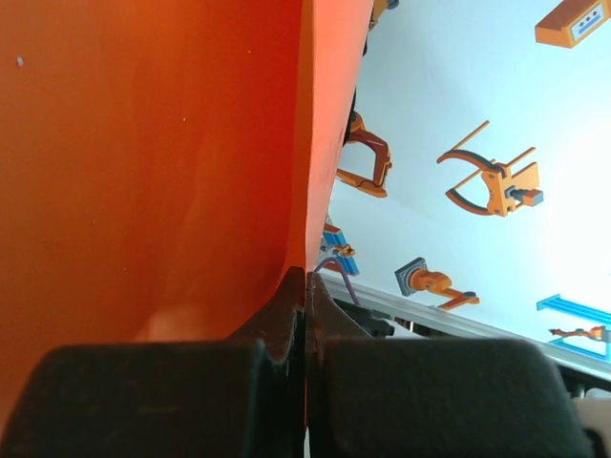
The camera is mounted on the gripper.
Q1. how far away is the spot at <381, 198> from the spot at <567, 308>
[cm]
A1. 43.5

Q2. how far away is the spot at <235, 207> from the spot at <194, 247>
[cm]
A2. 2.5

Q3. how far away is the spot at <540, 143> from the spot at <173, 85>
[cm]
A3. 59.9

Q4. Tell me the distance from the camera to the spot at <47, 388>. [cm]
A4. 3.1

